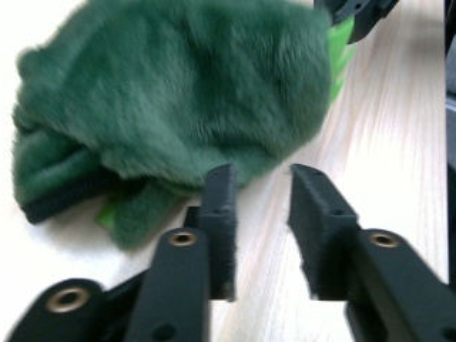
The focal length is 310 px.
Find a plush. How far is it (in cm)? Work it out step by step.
Location: (174, 89)
Endpoints: (14, 123), (321, 123)
Size in the image = 321 - 14 = 307 px
Real size: about 14.1 cm
Distance from the camera = focal length * real size / size in the image = 310 * 14.1 / 307 = 14.2 cm
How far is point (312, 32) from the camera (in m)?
0.123
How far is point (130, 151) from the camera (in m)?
0.128
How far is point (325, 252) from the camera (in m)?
0.079
